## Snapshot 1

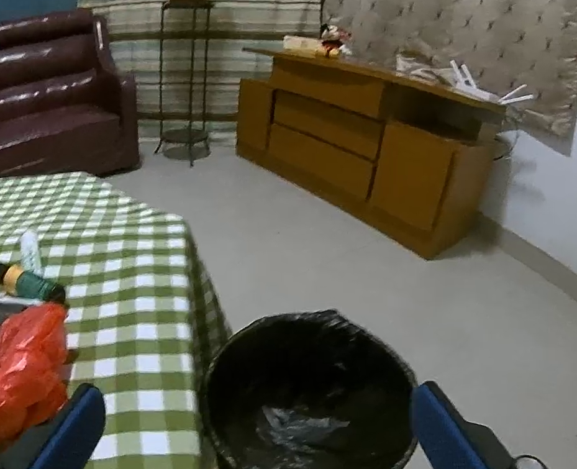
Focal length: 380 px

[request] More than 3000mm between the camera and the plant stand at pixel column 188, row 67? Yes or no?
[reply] no
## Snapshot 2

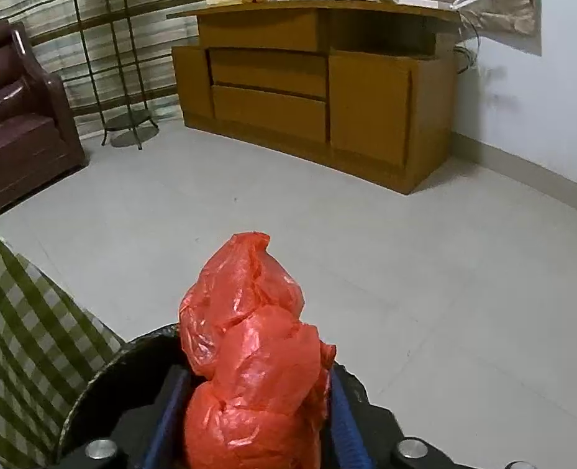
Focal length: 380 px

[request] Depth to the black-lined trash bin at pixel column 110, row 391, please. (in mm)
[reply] 238
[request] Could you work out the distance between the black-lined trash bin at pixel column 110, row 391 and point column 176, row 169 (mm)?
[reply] 1398
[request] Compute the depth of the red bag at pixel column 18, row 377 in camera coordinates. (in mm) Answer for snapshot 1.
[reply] 136
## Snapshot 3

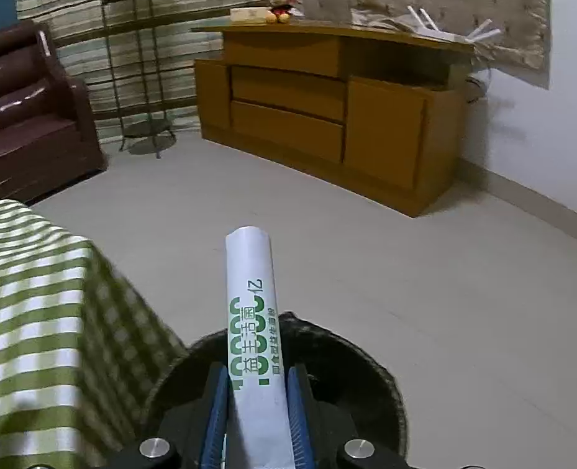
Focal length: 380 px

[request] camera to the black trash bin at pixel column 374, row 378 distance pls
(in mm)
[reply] 293
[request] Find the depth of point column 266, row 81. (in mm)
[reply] 1520
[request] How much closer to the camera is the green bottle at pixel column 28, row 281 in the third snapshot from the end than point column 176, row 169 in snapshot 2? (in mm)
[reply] 1321
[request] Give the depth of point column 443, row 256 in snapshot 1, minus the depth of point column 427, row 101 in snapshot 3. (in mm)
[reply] 361
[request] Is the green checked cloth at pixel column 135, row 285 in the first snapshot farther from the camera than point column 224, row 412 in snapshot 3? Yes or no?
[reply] yes
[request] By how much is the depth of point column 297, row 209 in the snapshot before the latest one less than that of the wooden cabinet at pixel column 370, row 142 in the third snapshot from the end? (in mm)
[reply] 207
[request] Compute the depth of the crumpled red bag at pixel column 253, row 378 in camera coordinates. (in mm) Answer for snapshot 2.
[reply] 86
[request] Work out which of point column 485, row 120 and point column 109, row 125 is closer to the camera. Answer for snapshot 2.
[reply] point column 485, row 120
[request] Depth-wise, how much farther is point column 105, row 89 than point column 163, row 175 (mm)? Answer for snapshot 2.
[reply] 275
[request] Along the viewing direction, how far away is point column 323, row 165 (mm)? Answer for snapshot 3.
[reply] 1527
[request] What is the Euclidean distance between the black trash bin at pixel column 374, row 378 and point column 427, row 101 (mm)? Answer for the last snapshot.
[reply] 1034
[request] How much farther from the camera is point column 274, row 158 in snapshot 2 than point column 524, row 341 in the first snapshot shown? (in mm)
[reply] 476
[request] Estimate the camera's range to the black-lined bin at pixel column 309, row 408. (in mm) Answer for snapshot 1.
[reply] 403
